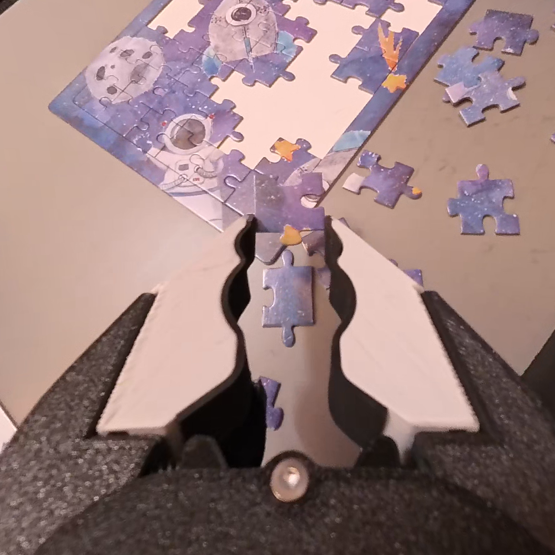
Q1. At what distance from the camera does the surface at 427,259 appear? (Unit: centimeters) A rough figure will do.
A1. 17 cm

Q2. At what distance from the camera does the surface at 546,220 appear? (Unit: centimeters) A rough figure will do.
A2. 16 cm

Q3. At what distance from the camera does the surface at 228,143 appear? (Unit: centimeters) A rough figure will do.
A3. 22 cm

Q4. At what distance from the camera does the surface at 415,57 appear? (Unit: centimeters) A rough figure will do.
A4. 20 cm

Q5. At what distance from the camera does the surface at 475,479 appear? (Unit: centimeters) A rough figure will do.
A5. 6 cm

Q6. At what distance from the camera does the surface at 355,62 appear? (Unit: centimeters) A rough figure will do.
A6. 21 cm

